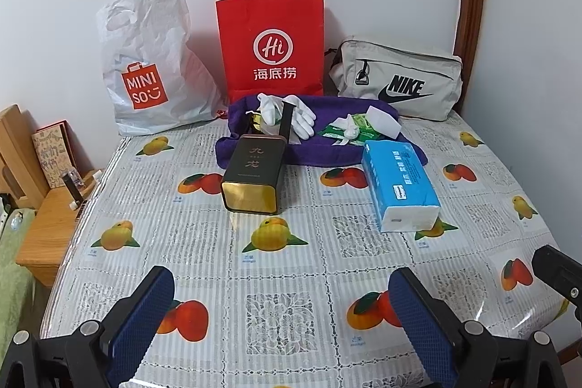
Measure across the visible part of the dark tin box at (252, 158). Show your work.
Actual size ≈ 7.8 cm
Opposite edges: (232, 155), (282, 163)
Apparent size = √((282 − 232)² + (163 − 155)²) = 51 px
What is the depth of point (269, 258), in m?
0.355
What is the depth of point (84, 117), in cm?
68.2
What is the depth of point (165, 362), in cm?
25.3
